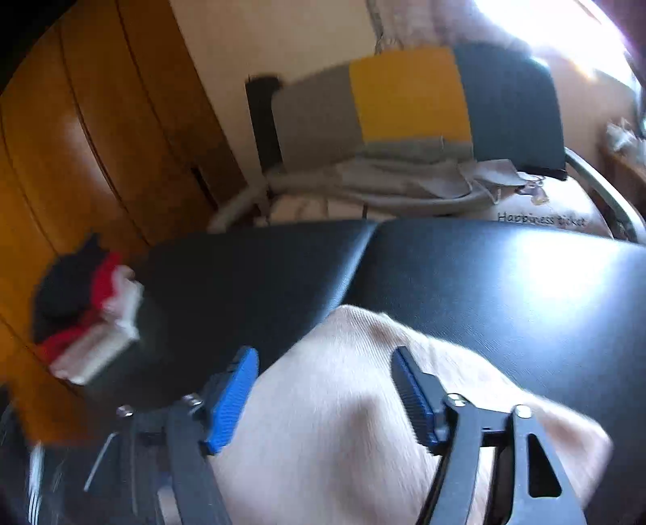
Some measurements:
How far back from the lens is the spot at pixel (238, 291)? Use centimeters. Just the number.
36.3
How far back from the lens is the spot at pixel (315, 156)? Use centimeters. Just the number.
91.9
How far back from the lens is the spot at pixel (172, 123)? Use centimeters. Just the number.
91.4
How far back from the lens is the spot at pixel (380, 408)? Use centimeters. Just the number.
12.8
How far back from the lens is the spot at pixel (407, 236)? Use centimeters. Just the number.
34.3
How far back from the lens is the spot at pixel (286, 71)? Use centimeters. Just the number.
82.4
